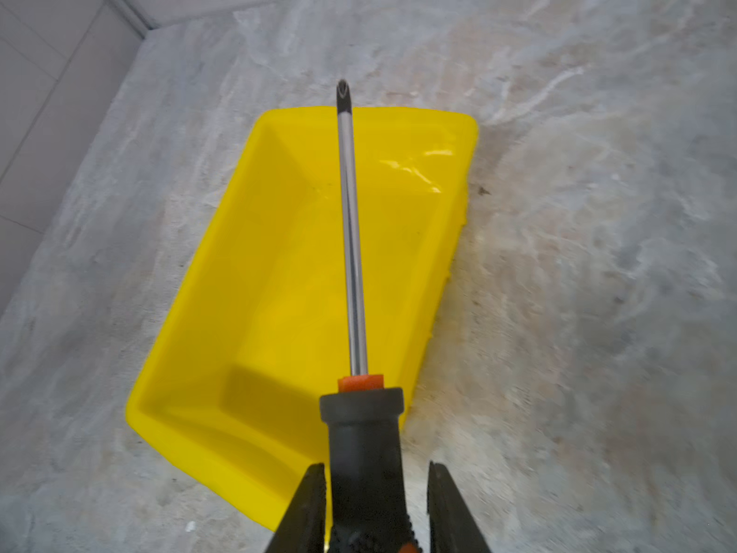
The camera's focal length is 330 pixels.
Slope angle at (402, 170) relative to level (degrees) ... 82 degrees
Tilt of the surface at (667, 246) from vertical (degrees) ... 90 degrees
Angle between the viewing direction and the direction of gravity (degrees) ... 29 degrees
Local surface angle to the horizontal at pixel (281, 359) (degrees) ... 2 degrees
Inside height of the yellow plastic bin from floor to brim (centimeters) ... 6.7 cm
